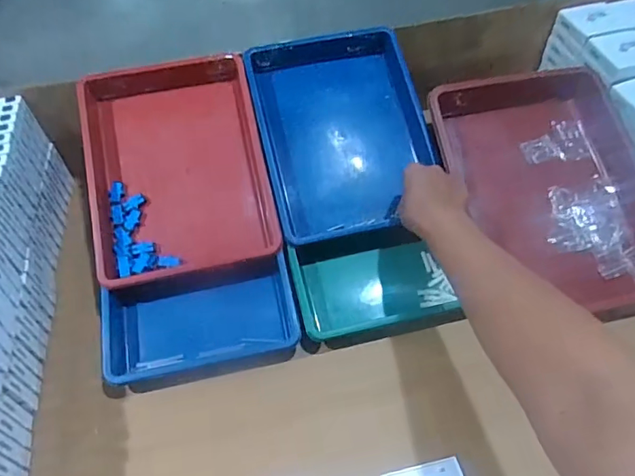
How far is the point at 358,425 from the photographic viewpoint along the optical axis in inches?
23.08

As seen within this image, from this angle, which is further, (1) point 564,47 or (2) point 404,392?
(1) point 564,47

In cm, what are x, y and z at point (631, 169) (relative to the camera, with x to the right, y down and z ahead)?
(43.6, -9.5, 68.3)

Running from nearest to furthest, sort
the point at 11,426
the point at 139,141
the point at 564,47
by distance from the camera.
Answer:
the point at 11,426
the point at 139,141
the point at 564,47

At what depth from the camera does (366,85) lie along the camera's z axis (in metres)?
0.76

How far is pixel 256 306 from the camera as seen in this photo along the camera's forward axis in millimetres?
640

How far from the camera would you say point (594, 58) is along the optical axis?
2.431ft

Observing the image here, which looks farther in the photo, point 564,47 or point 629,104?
point 564,47

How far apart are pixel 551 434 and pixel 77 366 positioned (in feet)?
1.81

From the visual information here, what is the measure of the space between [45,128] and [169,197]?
0.805 ft

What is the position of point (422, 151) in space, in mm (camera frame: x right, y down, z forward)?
(154, -126, 717)

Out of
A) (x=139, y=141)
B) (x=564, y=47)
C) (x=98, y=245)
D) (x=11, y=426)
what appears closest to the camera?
(x=11, y=426)

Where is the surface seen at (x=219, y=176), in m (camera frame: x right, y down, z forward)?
(-0.142, -0.089, 0.707)

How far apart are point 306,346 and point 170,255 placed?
0.730 feet

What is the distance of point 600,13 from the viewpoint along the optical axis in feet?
2.54

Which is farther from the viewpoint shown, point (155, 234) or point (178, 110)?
point (178, 110)

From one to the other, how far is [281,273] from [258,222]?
83 mm

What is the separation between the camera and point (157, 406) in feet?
1.94

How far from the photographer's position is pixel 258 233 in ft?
2.20

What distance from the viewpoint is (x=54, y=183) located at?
29.57 inches

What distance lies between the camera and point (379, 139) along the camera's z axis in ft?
2.38

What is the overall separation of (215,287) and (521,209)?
442 mm

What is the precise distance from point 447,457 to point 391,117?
1.534 ft
